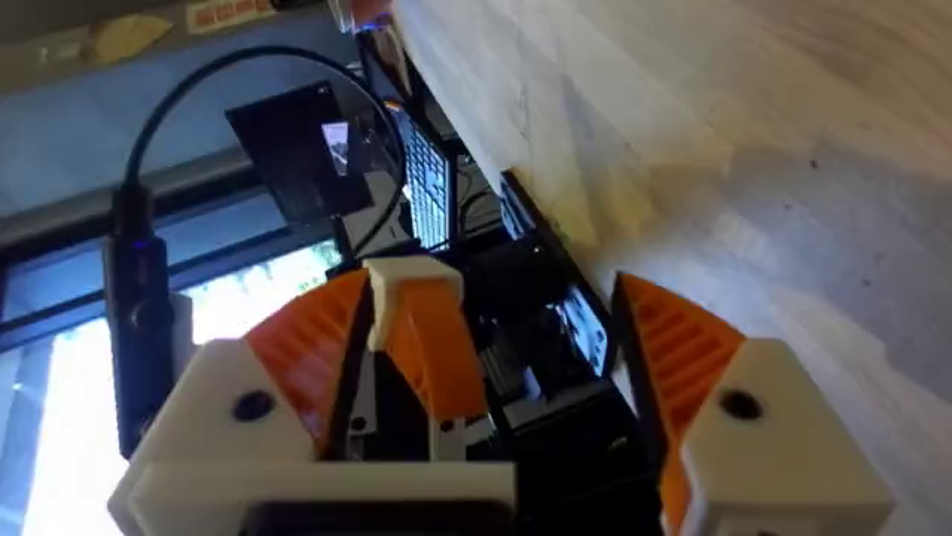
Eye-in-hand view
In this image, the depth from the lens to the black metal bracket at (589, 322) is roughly 41.7 centimetres.
